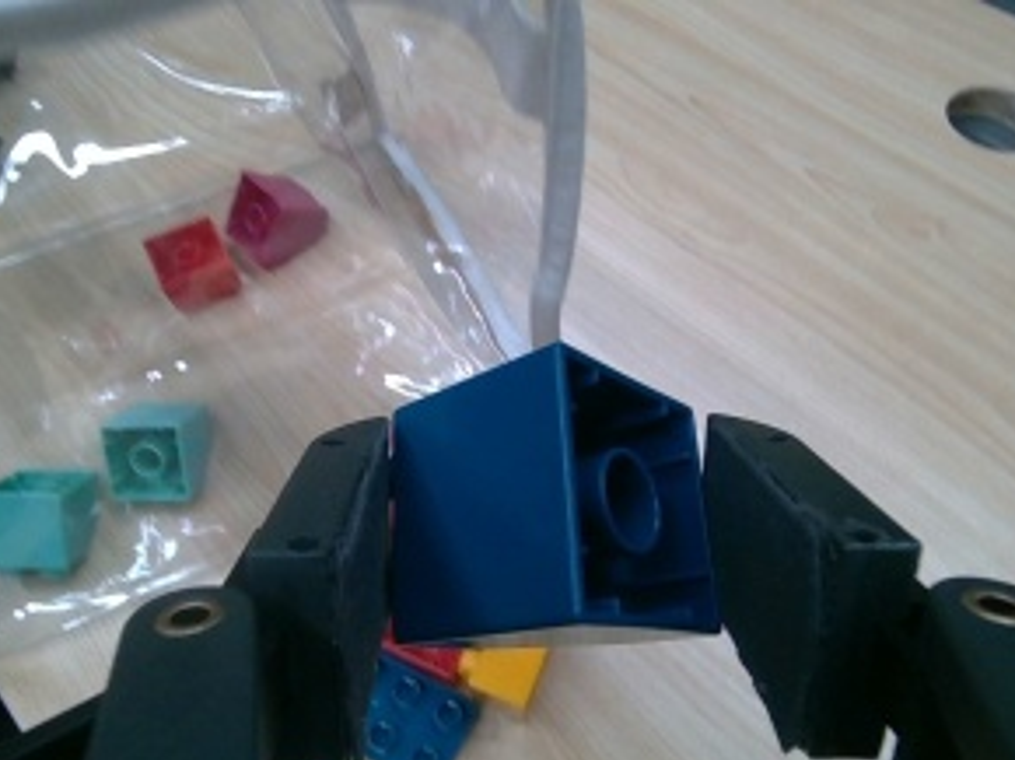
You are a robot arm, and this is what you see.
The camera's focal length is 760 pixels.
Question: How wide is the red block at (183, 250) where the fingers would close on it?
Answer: 1.2 in

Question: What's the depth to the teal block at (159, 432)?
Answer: 11.4 in

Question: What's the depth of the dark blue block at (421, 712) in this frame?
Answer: 9.9 in

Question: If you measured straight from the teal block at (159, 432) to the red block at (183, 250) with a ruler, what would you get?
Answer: 3.8 in

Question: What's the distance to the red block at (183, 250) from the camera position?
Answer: 13.4 in

